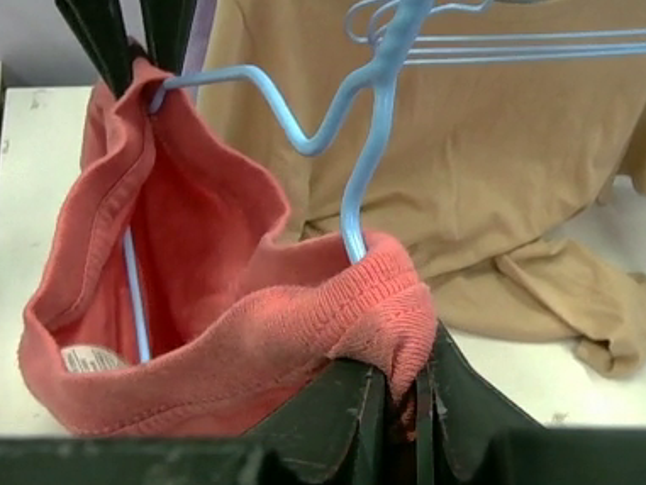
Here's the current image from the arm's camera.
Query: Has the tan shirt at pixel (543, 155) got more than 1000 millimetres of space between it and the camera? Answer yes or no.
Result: No
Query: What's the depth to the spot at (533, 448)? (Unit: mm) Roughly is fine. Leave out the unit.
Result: 38
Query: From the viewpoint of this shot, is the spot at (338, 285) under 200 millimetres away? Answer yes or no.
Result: Yes
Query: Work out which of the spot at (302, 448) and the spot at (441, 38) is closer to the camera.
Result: spot at (302, 448)
